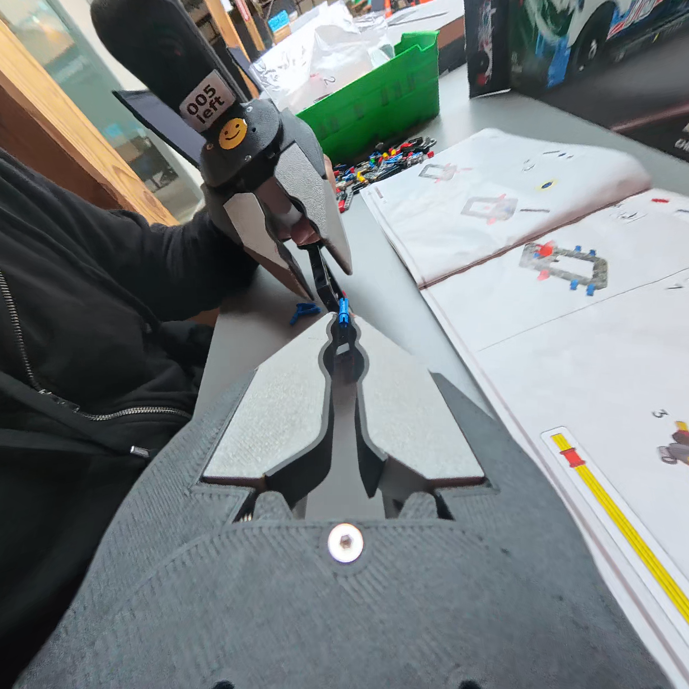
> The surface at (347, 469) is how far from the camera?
18.8cm
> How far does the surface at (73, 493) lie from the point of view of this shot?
21.7cm
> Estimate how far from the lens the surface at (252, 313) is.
35.6cm
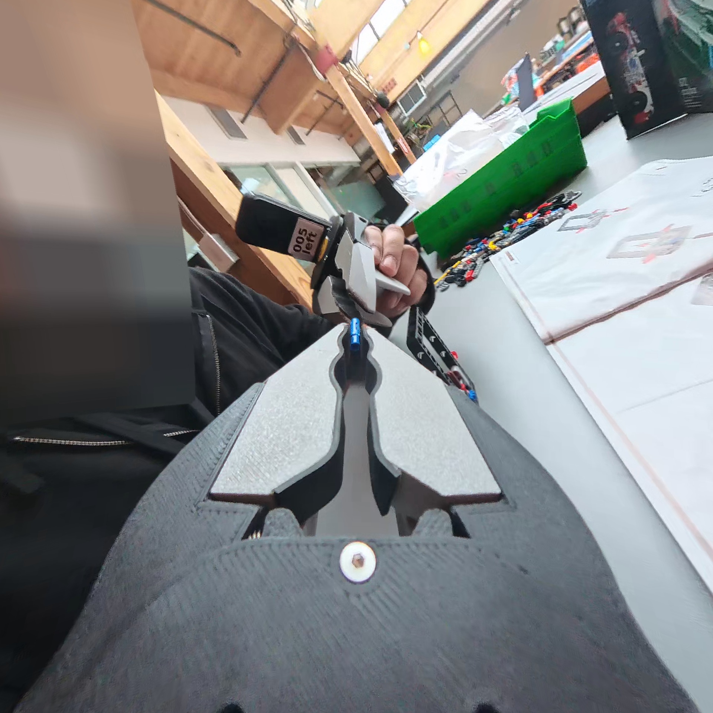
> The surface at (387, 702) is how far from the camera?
3.7cm
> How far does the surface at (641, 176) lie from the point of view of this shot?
34.2cm
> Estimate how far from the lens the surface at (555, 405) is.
19.0cm
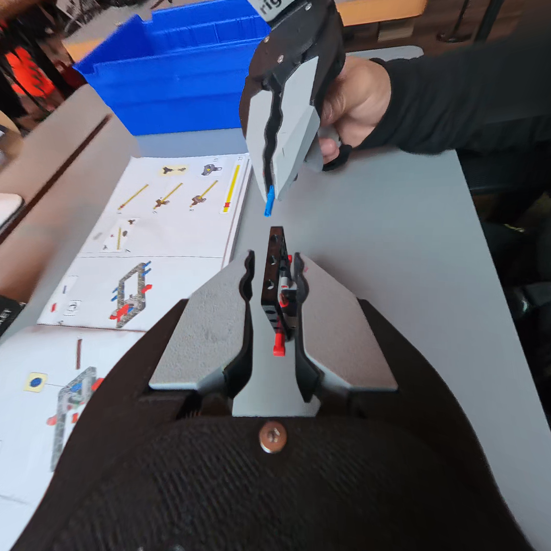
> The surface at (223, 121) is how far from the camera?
36.6cm
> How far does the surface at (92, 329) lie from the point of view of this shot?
22.1cm
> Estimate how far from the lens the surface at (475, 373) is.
17.0cm
